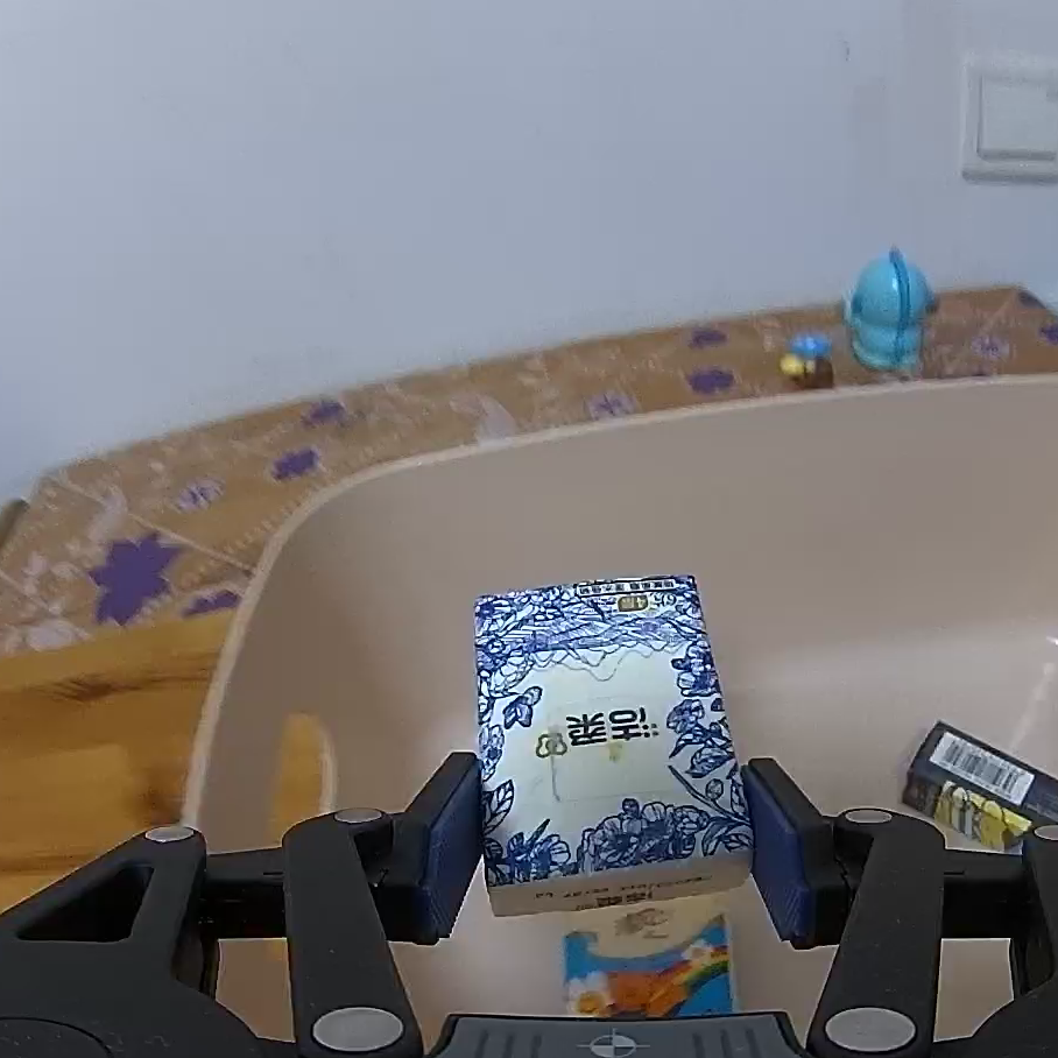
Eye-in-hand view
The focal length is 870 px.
Say which is more distant from the camera: the blue-and-white floral box or the barcode at (957, 754).
barcode
Could you tell me the width of the blue-and-white floral box? Give it in meters. Digits only.
0.043
How far is the beige bin from me, looking through this camera? Give it in meters. Digits only.
0.298
